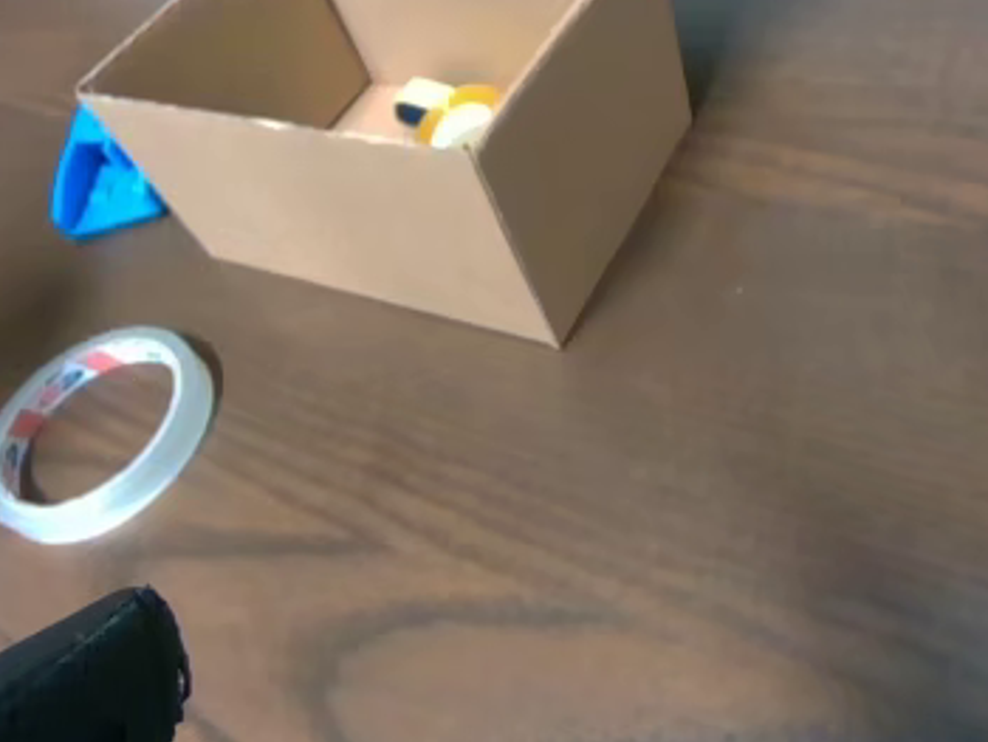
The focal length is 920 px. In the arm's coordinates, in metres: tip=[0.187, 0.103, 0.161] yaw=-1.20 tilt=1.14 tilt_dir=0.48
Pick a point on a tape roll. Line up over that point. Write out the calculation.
Tape roll: at (69, 523)
Where the gripper would land: below the image
Offset right in the image ≈ -0.251 m
Offset up in the image ≈ 0.128 m
Image right, in the arm's axes = (cos(yaw), sin(yaw)) = (cos(-1.20), sin(-1.20)) = (0.362, -0.932)
Image up, in the arm's axes = (-sin(yaw), cos(yaw)) = (0.932, 0.362)
Move = offset right × image right + offset up × image up = -0.251 × (0.362, -0.932) + 0.128 × (0.932, 0.362) = (0.028, 0.280) m
Goal = tip + move = (0.187, 0.103) + (0.028, 0.280) = (0.215, 0.383) m
Length of the move = √(0.028² + 0.280²) = 0.281 m
Lined up already (within 0.02 m)? 0.281 ≥ 0.02, so no
